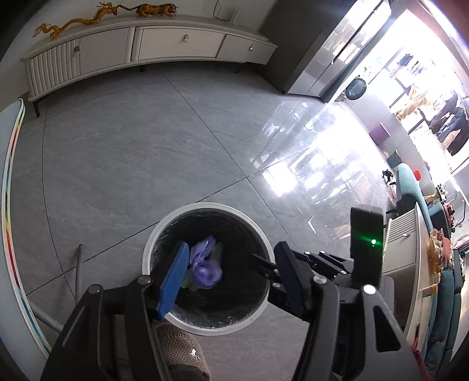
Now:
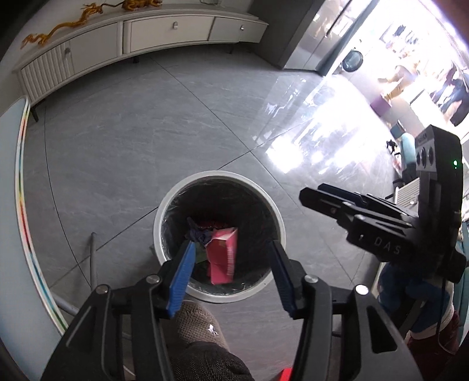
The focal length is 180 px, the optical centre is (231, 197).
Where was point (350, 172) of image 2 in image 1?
[344, 202]
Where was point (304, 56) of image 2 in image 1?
[309, 81]
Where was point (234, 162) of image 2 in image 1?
[230, 188]
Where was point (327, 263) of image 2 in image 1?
hidden
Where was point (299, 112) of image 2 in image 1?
[298, 138]
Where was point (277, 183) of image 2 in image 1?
[271, 212]
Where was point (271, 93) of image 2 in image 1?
[273, 117]
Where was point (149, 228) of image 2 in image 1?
[137, 248]
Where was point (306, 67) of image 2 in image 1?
[310, 93]
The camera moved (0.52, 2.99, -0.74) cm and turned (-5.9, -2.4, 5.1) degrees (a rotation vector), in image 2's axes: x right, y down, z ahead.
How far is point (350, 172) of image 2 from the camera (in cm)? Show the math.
In image 1: (344, 202)
Lens distortion: too large to triangulate
Depth by eye ≈ 98.5 cm
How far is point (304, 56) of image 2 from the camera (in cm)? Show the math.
In image 1: (309, 81)
Lens distortion: too large to triangulate
Depth by eye ≈ 120.6 cm
